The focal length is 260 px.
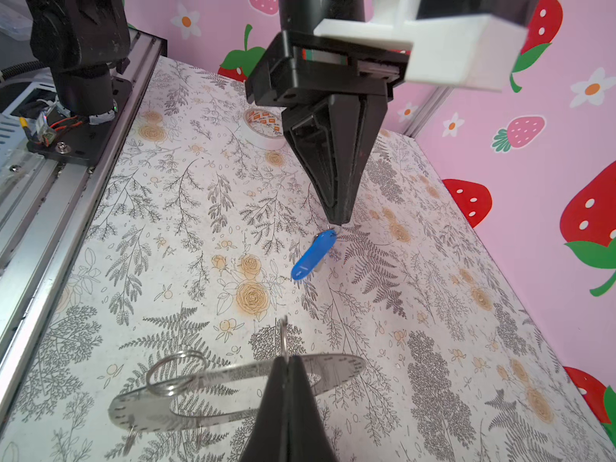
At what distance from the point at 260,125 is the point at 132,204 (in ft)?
0.945

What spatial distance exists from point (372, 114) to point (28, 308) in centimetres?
31.8

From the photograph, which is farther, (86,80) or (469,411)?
(469,411)

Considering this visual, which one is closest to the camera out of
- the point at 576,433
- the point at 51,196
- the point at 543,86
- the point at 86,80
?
the point at 51,196

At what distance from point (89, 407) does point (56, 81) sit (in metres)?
0.347

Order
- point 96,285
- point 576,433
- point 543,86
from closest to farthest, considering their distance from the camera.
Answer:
point 96,285
point 576,433
point 543,86

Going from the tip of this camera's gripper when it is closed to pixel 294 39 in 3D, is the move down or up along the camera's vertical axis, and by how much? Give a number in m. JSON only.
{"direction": "up", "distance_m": 0.141}

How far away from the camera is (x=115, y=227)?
278 millimetres

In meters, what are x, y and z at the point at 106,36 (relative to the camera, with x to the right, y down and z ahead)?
(-0.233, -0.210, 0.275)

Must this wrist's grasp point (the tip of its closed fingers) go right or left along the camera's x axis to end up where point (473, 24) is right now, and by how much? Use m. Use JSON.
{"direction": "right", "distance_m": 0.064}

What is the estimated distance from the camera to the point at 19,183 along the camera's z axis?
25.7 cm

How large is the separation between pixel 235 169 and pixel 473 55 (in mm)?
368

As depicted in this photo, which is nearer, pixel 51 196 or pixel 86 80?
pixel 51 196

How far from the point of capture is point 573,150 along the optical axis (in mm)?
519

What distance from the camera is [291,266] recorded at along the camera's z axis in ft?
1.147

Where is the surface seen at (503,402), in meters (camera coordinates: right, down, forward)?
(0.258, 0.213, 0.370)

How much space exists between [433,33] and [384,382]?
31.9 cm

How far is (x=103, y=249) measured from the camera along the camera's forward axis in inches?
10.22

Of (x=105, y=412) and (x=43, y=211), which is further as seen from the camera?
(x=43, y=211)

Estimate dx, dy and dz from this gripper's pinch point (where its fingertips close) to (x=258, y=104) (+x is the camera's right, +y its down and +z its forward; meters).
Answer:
(-0.025, -0.127, 0.073)

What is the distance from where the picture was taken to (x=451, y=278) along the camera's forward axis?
18.95 inches

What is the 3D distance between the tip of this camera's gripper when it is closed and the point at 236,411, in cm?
18.3

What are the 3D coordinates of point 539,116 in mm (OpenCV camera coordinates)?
(476, -224, 570)

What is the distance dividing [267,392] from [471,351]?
425mm

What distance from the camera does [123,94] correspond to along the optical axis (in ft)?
1.297

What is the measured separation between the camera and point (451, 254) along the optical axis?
0.526 metres

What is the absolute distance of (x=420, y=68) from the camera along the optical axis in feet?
0.348
